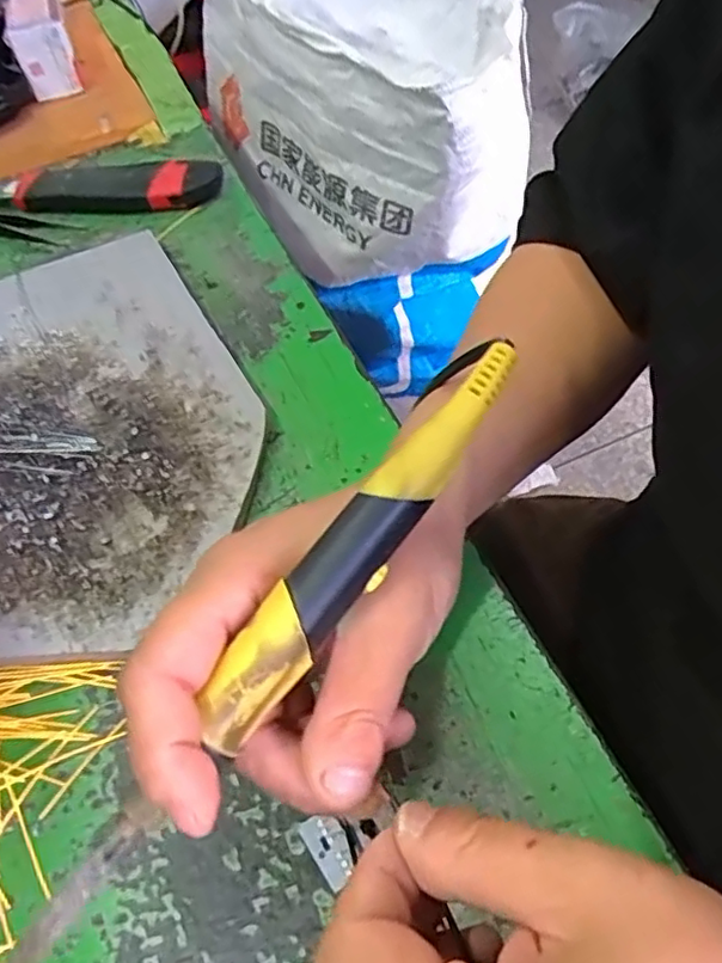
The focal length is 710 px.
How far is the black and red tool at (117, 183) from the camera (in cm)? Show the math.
Opposite edges: (12, 196), (222, 182)
Real span parallel to the image plane ≈ 14.2 cm
Span in pixels = √((222 - 12)² + (196 - 182)²) = 210 px
Distance = focal length × real span / span in pixels = 710 × 14.2 / 210 = 48.0 cm
